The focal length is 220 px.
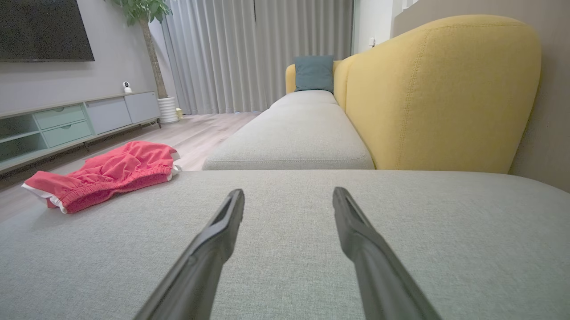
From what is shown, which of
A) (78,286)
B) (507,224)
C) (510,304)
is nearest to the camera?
(510,304)

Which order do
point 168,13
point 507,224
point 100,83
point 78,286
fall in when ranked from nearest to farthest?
point 78,286 < point 507,224 < point 100,83 < point 168,13

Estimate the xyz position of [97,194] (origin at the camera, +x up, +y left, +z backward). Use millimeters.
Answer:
(-30, 345, -393)

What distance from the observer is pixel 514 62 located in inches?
17.11

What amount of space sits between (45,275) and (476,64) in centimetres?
81.5

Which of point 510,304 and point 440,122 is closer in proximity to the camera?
point 510,304

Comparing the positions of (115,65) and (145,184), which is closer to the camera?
(145,184)

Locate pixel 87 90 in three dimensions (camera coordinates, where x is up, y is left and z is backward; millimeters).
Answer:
(973, 2208, -2349)

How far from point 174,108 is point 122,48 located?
3.104ft

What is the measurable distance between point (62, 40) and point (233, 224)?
318.0 cm

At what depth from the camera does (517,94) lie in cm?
45.6

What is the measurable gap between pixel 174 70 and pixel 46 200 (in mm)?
4174

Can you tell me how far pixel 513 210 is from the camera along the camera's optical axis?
300 millimetres

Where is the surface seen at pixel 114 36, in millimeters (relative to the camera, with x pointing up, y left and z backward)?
(1768, 2136, -2633)

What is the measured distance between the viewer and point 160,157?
0.518 m

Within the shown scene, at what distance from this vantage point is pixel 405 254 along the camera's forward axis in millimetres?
240

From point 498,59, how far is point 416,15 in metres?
0.984

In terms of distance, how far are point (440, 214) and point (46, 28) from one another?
3.197 metres

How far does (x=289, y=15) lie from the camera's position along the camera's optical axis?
3.244m

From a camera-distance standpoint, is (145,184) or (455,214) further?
(145,184)

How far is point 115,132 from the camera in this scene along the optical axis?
2353 millimetres

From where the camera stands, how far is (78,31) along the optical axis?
6.993 feet

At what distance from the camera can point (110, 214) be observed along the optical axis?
359 mm
